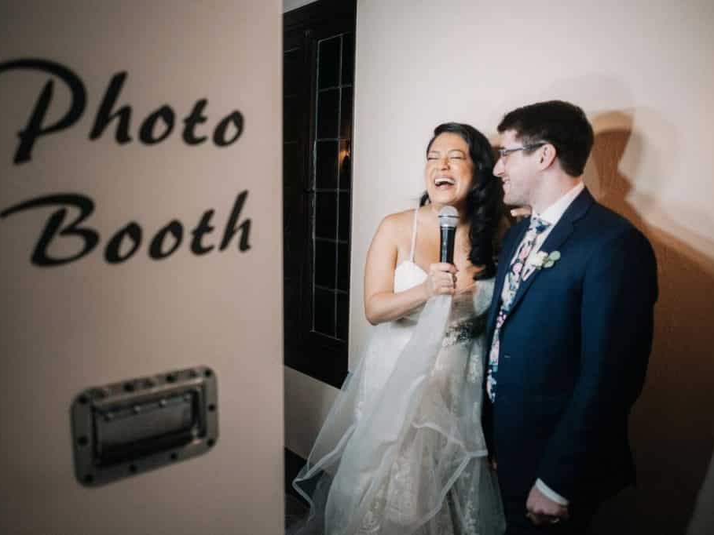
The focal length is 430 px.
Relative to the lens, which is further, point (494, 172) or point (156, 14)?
point (494, 172)

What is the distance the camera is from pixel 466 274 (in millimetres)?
2110

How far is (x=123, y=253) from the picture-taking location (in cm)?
69

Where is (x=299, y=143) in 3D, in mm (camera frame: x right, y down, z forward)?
(-462, -1007, 3518)

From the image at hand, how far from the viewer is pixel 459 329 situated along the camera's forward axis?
6.53 feet

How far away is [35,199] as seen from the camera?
63 centimetres

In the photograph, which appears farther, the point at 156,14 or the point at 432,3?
the point at 432,3

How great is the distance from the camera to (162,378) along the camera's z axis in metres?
0.73

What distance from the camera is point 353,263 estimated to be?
3188 millimetres

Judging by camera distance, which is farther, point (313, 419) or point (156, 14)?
point (313, 419)

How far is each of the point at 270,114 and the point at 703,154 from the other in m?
1.64

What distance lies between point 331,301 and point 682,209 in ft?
8.13

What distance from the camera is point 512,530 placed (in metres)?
1.56

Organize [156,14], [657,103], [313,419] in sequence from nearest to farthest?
[156,14]
[657,103]
[313,419]

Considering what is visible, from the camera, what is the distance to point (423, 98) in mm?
2581

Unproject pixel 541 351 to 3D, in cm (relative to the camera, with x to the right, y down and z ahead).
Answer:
(62, 28, 142)

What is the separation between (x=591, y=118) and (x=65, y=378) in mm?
2053

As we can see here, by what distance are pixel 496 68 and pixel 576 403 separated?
5.56 ft

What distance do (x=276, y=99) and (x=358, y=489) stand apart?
63.0 inches

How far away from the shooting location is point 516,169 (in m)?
1.59

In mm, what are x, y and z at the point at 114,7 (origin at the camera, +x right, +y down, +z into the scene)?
(-363, -391, 658)

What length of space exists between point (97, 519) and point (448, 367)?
1.47m

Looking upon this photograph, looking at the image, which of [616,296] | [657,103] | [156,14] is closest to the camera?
[156,14]
